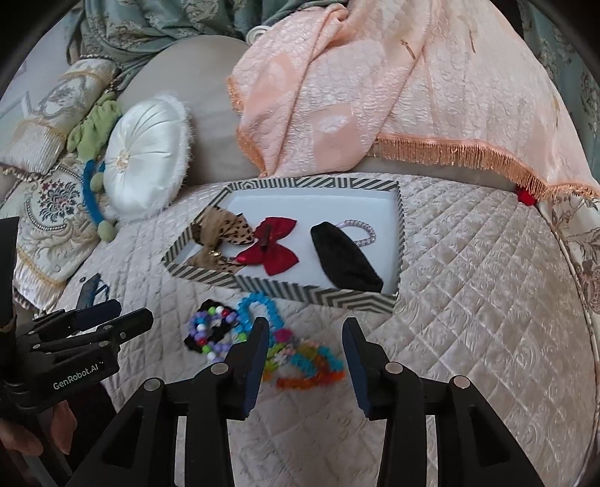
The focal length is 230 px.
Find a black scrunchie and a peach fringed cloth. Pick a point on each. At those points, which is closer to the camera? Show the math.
Black scrunchie: at (344, 264), depth: about 22.6 cm
Peach fringed cloth: at (390, 100), depth: about 31.6 cm
Depths: 22.6 < 31.6
Closer: black scrunchie
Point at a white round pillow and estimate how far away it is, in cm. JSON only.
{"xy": [146, 156], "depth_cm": 44.0}
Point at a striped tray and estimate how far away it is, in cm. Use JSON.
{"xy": [326, 296], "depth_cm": 23.0}
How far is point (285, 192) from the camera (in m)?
0.420
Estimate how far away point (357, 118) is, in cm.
35.9
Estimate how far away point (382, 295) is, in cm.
20.1
